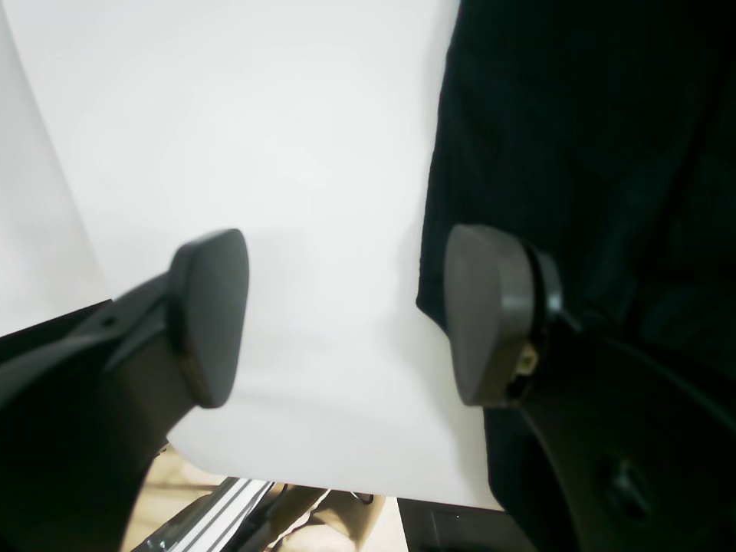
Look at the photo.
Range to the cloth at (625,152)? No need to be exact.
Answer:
~0.16 meters
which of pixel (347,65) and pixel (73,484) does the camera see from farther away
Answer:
pixel (347,65)
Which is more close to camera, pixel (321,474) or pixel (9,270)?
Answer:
pixel (321,474)
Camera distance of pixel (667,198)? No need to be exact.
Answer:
~0.16 meters
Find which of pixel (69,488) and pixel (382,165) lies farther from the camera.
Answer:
pixel (382,165)
